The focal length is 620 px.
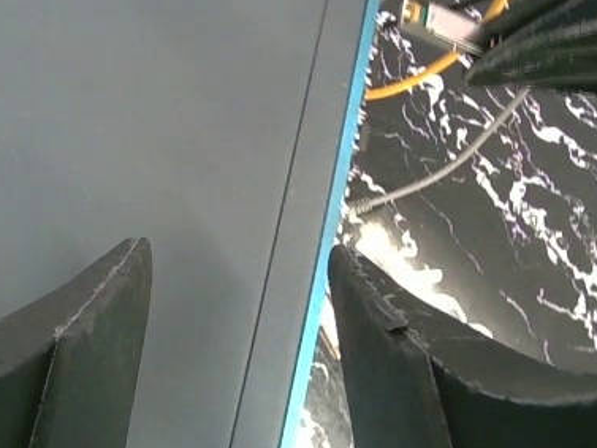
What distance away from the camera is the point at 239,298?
0.674 feet

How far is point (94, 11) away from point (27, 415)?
0.177 metres

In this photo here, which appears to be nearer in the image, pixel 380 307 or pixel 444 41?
pixel 380 307

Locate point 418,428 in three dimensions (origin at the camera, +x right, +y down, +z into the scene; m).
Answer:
(0.015, 0.026, 0.081)

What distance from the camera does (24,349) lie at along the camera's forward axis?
8.0 cm

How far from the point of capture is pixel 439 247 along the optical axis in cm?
59.0

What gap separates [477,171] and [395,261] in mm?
132

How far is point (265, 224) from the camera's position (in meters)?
0.213

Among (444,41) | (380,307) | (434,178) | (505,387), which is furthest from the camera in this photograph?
(434,178)

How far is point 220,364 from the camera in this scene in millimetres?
200

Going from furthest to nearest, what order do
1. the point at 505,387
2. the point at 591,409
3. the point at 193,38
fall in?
the point at 193,38
the point at 505,387
the point at 591,409

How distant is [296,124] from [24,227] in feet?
0.327

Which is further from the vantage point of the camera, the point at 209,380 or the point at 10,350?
the point at 209,380

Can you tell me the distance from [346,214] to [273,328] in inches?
14.48

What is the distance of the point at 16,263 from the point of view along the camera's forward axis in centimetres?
18.9

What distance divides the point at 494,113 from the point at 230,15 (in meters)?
0.477

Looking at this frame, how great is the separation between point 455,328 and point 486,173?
55.5cm

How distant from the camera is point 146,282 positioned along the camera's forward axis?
142 mm

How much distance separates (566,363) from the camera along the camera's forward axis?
1.973 ft

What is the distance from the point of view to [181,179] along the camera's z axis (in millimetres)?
208

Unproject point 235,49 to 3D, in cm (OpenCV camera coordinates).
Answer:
(-2.3, -6.4, 22.2)

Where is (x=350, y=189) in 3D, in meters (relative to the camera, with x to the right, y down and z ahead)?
(0.047, -0.033, 0.577)

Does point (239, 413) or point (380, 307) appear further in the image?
point (239, 413)
